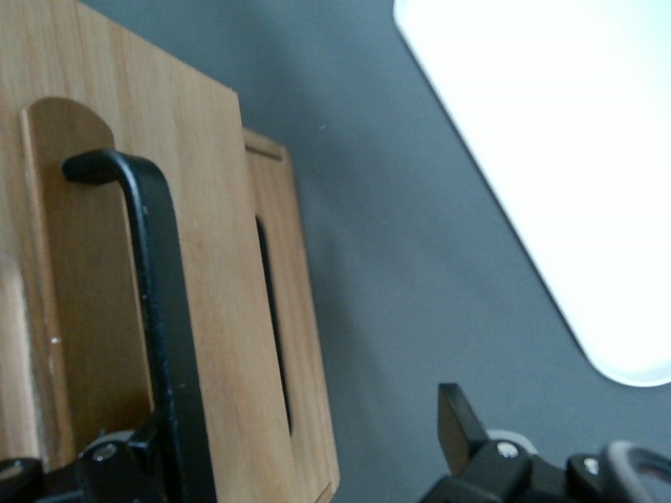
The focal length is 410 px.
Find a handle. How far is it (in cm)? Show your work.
Location: (161, 288)
Edge pixels: (105, 149), (213, 481)
Apparent size = √((213 − 105)² + (481 − 149)²) = 349 px
Actual size ≈ 11.0 cm
Depth = focal length × actual size / apparent size = 410 × 11.0 / 349 = 12.9 cm
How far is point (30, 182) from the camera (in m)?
0.128
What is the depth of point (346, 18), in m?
0.383
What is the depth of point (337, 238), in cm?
39.8
